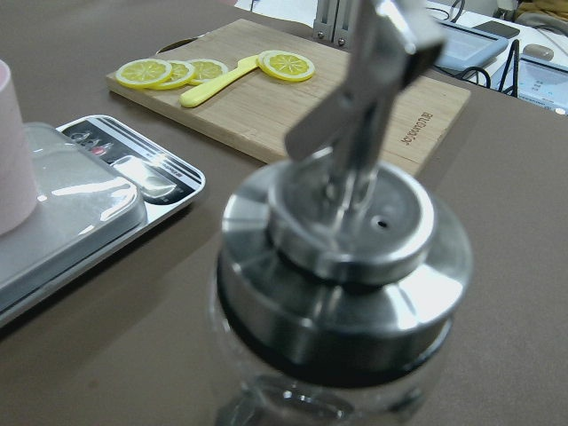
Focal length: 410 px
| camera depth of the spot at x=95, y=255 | 254 mm |
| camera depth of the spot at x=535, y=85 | 698 mm |
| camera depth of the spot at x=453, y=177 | 371 mm |
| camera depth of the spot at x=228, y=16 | 628 mm |
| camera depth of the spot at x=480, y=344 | 249 mm |
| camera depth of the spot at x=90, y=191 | 270 mm |
